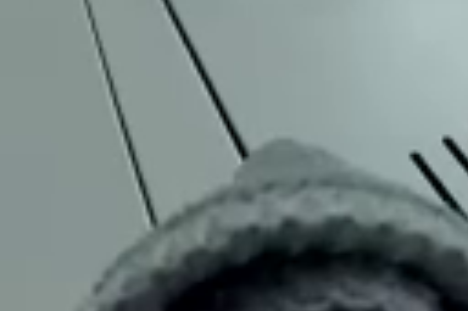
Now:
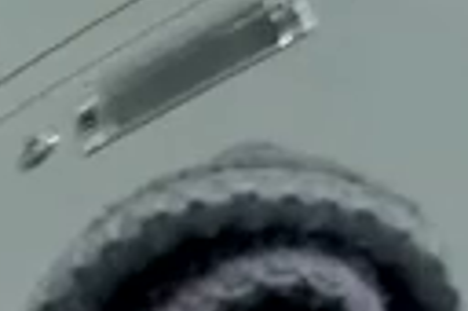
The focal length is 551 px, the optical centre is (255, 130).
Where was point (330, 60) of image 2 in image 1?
out of view
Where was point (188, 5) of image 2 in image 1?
out of view
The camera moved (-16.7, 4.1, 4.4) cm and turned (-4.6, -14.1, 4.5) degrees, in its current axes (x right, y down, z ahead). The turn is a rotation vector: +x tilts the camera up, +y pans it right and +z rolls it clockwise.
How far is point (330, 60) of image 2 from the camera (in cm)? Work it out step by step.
Match in image 1: out of view, so can't triangulate
Depth ≈ 19.8 cm
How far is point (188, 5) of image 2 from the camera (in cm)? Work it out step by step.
Match in image 1: out of view, so can't triangulate
Depth ≈ 25.4 cm
